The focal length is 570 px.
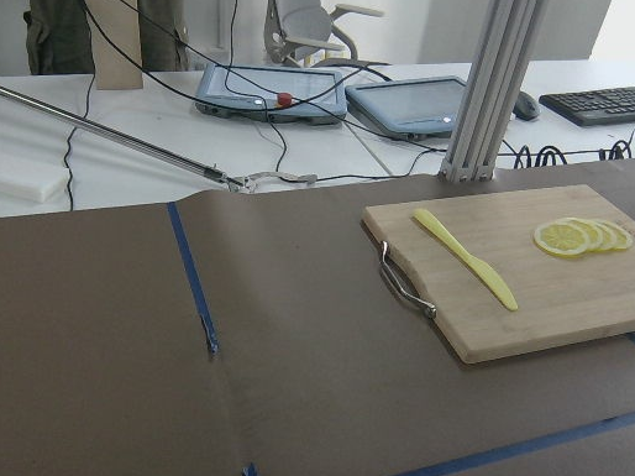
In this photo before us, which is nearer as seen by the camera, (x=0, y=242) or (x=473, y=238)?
(x=0, y=242)

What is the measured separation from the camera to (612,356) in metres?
0.545

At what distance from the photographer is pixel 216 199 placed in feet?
2.233

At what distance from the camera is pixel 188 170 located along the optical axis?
0.905 metres

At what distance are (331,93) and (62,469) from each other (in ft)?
3.083

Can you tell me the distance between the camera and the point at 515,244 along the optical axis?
25.57 inches

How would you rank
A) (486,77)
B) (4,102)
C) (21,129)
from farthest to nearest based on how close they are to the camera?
(4,102) > (21,129) > (486,77)

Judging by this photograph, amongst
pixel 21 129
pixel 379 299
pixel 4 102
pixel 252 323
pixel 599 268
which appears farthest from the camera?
pixel 4 102

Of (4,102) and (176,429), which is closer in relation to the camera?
(176,429)

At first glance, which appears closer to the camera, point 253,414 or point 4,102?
point 253,414

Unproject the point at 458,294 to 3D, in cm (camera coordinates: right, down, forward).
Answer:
(13.8, 5.6, 56.6)

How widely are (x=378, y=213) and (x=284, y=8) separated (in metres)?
1.611

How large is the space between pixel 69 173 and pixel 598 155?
2.921 feet

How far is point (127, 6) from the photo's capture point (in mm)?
1084

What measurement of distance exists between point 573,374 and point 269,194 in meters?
0.386

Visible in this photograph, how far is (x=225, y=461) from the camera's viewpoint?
1.337 ft

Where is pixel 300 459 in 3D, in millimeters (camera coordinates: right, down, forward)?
(-12, 163, 417)

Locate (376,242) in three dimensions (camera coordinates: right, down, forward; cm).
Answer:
(6.6, 0.6, 65.0)

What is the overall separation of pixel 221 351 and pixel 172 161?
48.7 centimetres

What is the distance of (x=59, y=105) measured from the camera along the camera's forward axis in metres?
1.079

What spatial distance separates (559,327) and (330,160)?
0.563 m

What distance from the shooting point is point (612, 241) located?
662 millimetres

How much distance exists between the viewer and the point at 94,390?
0.444 metres
